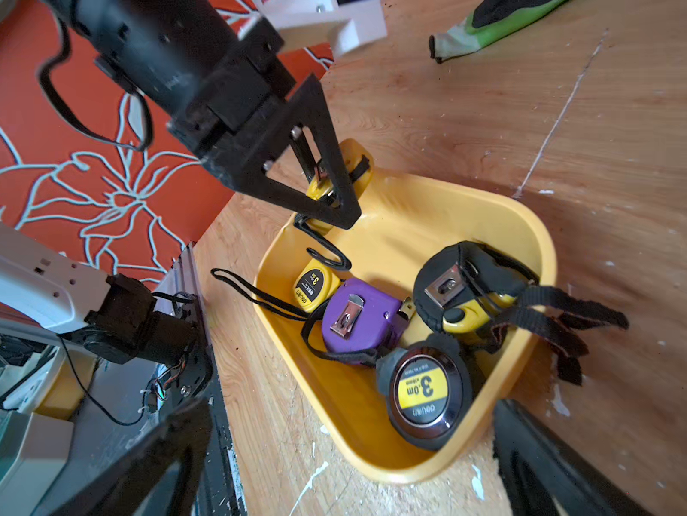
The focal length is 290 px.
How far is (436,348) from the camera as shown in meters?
0.176

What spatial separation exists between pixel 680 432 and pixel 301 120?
0.229 metres

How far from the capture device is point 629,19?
9.29 inches

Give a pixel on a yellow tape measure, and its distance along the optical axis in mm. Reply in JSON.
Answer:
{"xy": [318, 189], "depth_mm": 214}

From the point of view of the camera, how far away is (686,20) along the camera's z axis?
0.206 m

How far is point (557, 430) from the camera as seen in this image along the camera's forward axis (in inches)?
6.12

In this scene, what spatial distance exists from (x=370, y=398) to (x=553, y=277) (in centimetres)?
14.1

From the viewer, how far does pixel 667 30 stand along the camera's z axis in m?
0.212

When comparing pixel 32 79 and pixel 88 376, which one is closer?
pixel 32 79

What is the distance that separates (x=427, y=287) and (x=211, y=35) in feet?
0.601

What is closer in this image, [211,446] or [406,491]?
[406,491]

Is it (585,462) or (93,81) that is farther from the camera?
(93,81)

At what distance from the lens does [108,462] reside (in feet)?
1.500

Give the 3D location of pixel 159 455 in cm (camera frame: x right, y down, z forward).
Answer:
(-4.6, 4.6, 7.5)

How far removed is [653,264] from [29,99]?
816 mm

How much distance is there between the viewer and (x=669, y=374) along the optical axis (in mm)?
138

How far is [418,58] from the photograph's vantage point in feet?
1.413

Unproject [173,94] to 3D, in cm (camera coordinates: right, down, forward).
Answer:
(-8.5, -7.7, 14.7)
